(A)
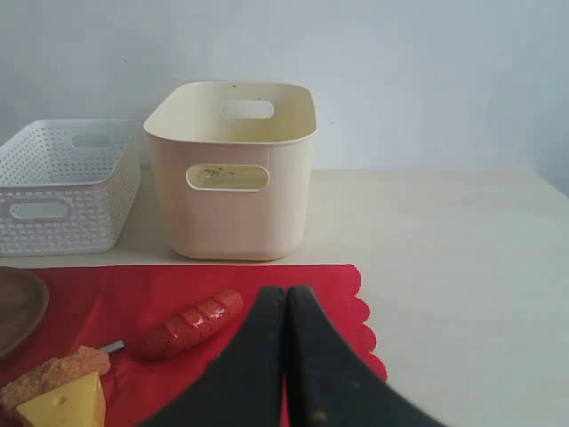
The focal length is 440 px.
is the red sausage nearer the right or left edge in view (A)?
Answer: left
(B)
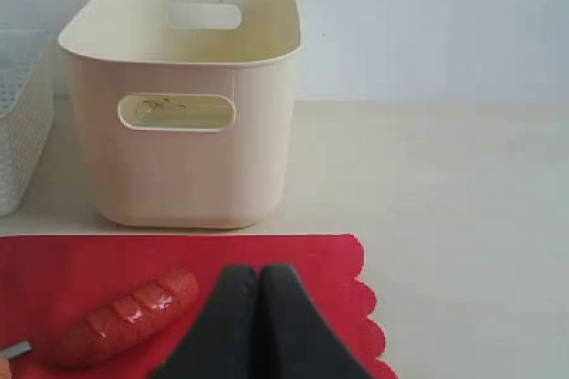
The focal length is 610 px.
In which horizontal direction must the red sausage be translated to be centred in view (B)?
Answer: right
